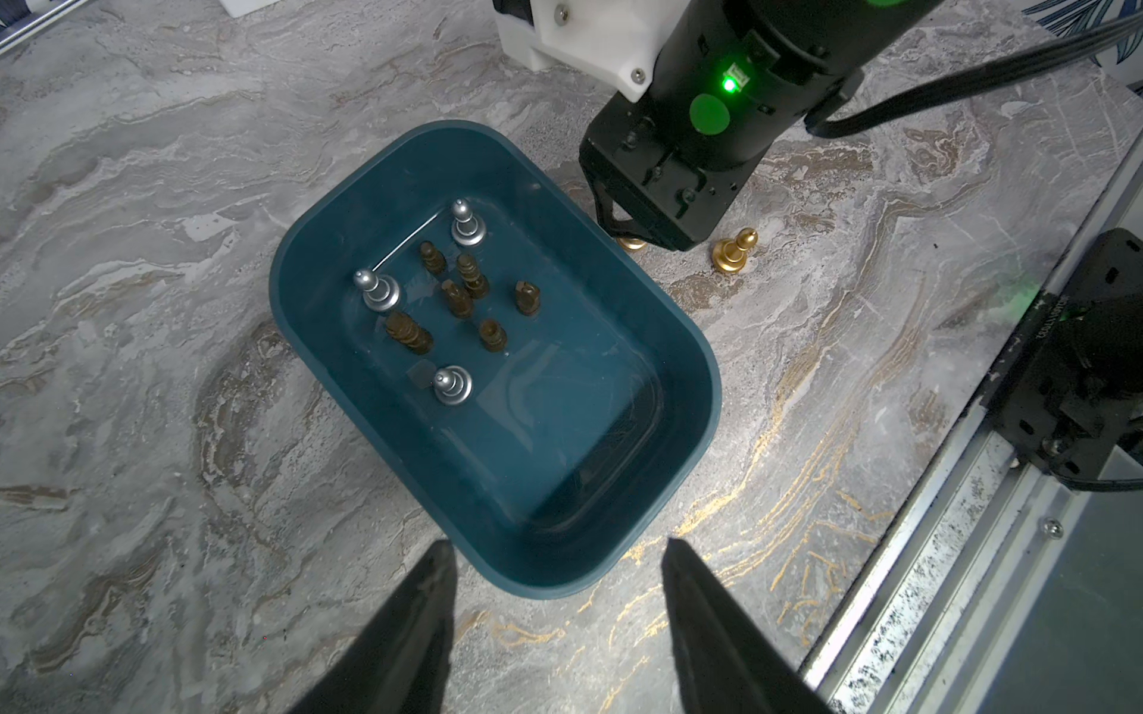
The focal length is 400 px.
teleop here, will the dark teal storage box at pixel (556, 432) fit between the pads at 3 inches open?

no

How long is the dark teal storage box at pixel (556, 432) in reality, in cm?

24.1 centimetres

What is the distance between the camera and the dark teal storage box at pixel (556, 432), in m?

0.264 metres

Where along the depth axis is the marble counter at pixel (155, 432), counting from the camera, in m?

0.256 metres

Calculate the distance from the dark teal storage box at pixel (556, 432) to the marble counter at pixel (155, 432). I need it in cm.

25.7 centimetres

